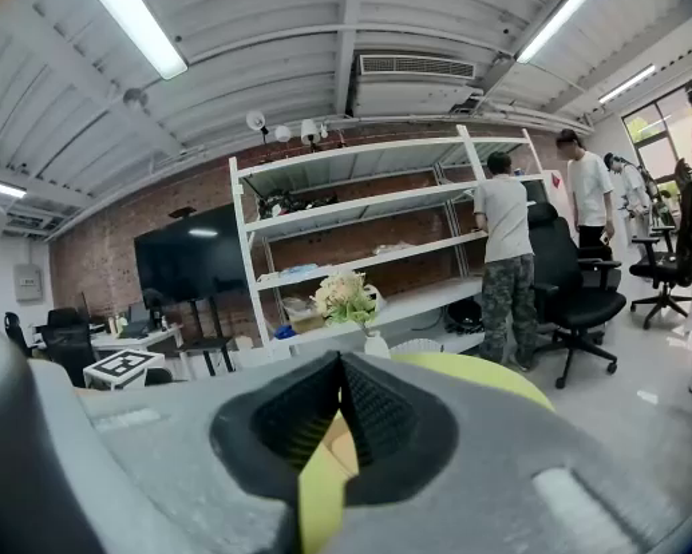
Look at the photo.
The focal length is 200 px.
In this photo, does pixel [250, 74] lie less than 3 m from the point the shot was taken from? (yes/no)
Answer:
yes
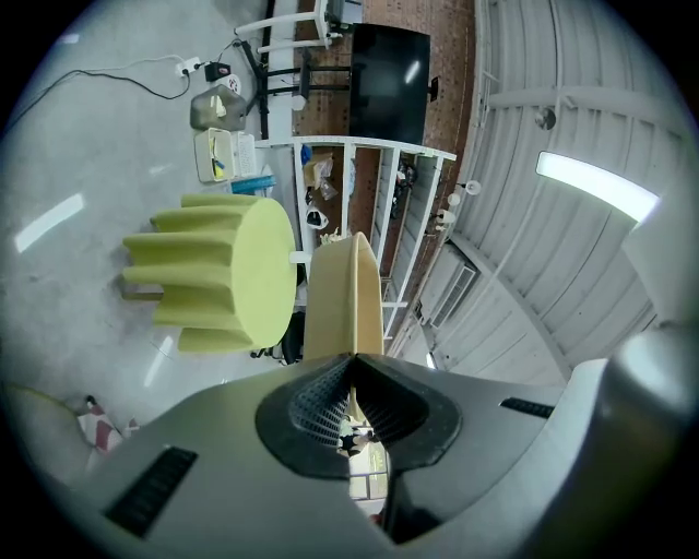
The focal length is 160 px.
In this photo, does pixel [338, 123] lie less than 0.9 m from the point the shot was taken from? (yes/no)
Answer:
no
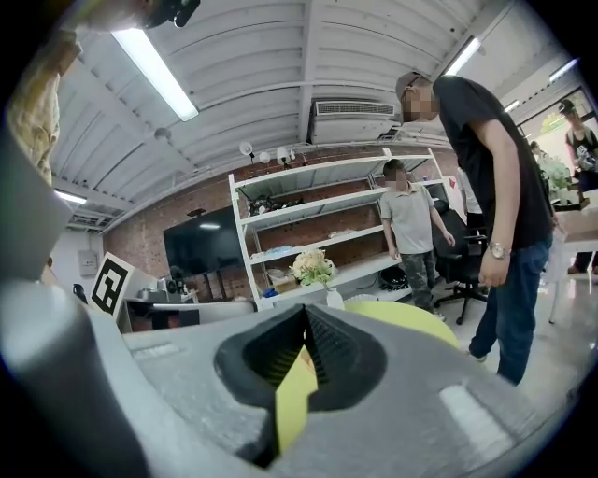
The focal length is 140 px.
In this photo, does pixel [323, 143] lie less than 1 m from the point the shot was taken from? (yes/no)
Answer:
no
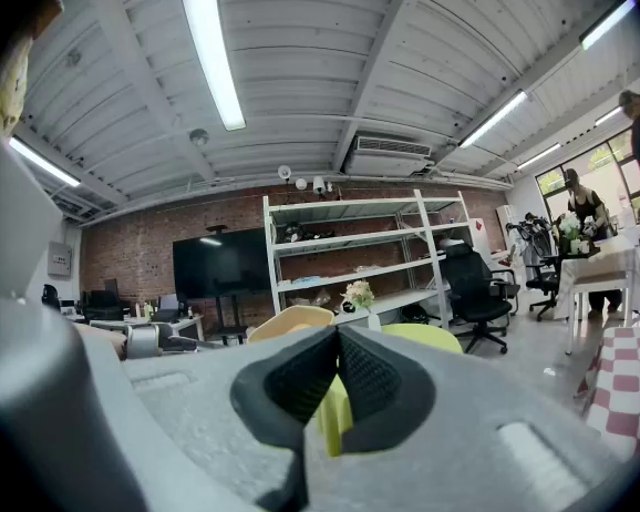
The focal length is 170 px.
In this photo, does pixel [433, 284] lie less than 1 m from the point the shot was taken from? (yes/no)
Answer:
no
